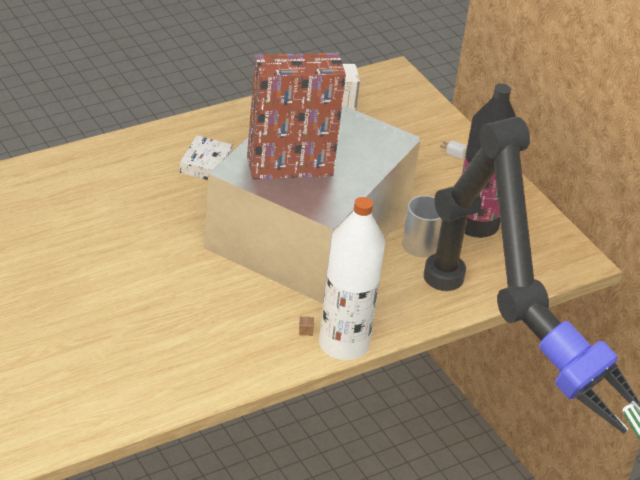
Question: Say which is nearer to the lens: point (444, 449) or the mug at (421, 227).
Answer: The mug at (421, 227).

Question: Which is nearer to the camera, would you say: the box at (203, 156) or the bottle at (352, 284)?
Answer: The bottle.

Question: Tell me whether point (405, 204) is closer to the camera than point (89, 27). (yes/no)
Answer: Yes.

Question: Next: point (615, 452) or point (241, 205), which is closer to the camera?
Answer: Point (241, 205).

Question: Would you say the charger at (455, 149) lies more than 1 metre from where the camera is? (yes/no)
Answer: Yes.

Question: Give me the depth of point (365, 85). Roughly is fine.
Answer: 3.5 metres.

Question: I want to know how far point (522, 434) is from the camera. Roughly is fine.
Answer: 3.9 metres.

